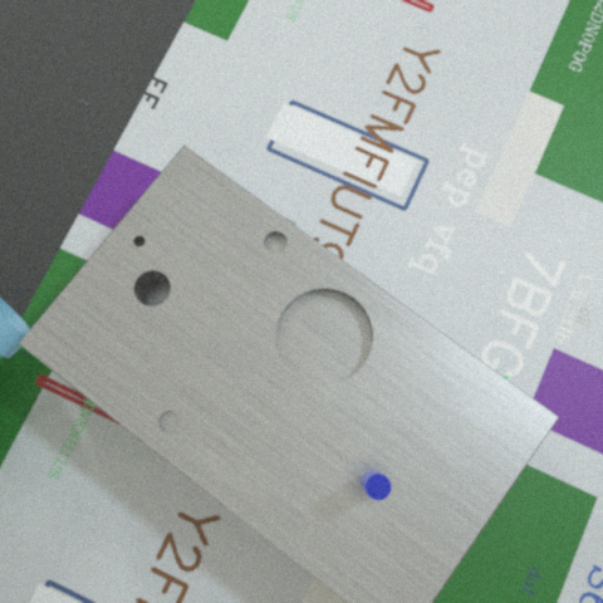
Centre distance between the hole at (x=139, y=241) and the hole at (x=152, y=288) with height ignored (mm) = 21
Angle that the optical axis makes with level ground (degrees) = 79
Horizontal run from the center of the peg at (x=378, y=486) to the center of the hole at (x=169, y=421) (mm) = 83
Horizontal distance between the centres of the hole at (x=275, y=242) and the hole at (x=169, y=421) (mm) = 84
